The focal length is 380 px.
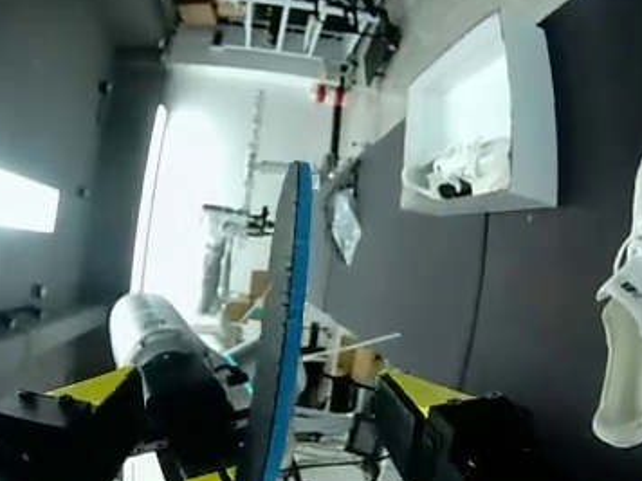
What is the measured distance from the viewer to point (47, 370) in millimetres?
3367

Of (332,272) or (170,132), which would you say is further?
(170,132)

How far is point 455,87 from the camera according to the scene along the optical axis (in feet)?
2.50

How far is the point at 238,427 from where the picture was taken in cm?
25.4

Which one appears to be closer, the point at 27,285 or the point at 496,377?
the point at 496,377

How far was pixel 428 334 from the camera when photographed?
32.10 inches

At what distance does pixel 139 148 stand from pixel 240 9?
2.19m

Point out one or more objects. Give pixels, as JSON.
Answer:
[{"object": "insole", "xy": [278, 373]}]

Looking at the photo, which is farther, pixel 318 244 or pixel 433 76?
pixel 318 244

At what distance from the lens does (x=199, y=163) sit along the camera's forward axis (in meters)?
4.61

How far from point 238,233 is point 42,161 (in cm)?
277.7

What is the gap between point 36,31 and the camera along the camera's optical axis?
90.51 inches

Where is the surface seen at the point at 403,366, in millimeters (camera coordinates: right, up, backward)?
(214, -315, -915)

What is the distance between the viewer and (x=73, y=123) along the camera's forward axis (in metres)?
3.45

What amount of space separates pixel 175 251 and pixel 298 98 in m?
2.57

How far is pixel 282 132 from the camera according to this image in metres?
4.78

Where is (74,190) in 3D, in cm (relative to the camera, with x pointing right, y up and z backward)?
(-284.2, 60.1, -376.1)

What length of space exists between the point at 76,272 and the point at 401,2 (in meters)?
4.77
